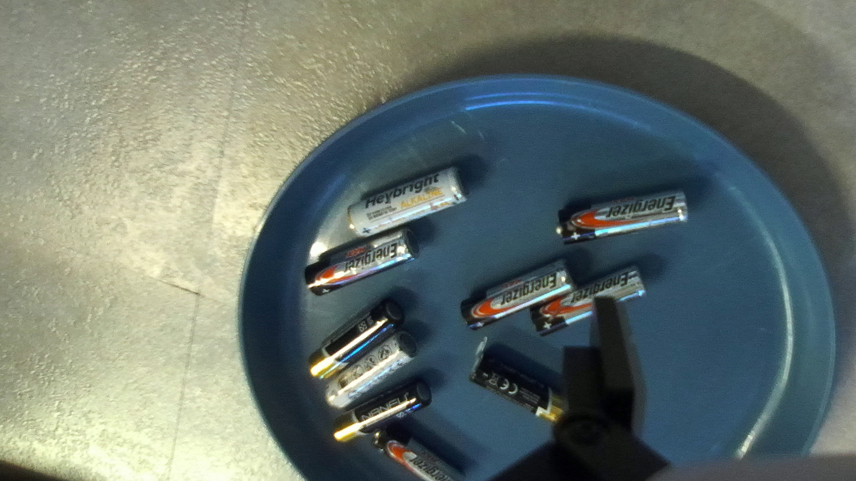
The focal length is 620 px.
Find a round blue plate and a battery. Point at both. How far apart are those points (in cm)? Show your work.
Round blue plate: pixel (558, 140), depth ~ 24.2 cm
Battery: pixel (633, 213), depth ~ 24.1 cm
Gap in the image plane ~ 4.1 cm
Depth gap = 24.2 - 24.1 = 0.1 cm
Distance = sqrt(gap in the image plane**2 + depth gap**2) = sqrt(4.1**2 + 0.1**2) = 4.1 cm
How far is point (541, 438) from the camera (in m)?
0.31
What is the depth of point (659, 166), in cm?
24.3
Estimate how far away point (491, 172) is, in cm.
25.0
